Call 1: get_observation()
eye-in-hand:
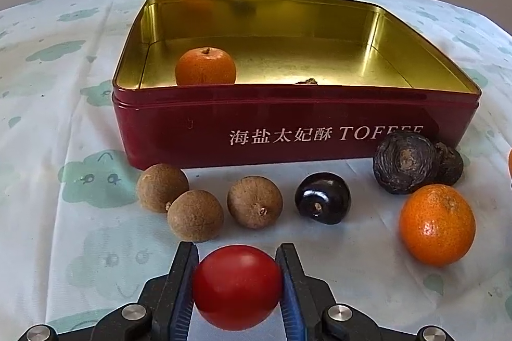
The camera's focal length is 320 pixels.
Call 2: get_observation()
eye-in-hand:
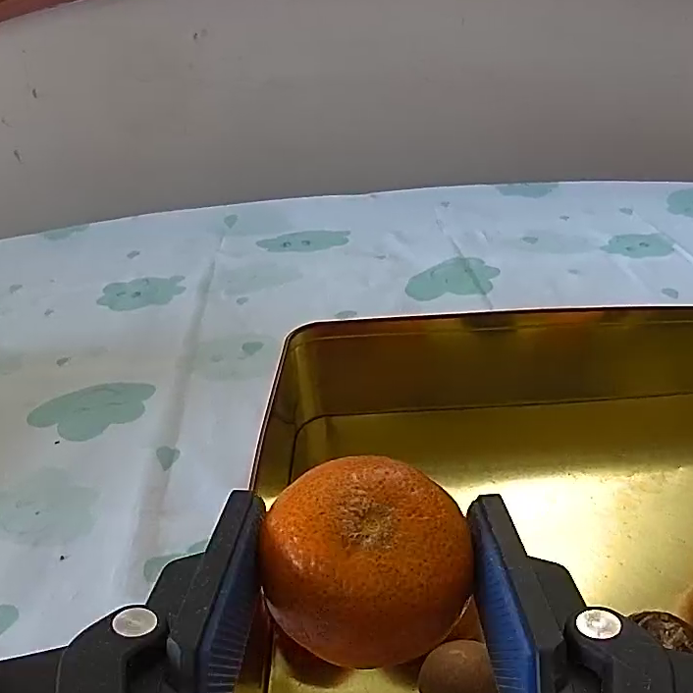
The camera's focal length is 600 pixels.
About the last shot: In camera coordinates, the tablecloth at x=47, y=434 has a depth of 270 mm.
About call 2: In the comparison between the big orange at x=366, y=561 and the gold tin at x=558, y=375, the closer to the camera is the big orange.
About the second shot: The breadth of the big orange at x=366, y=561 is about 38 mm.
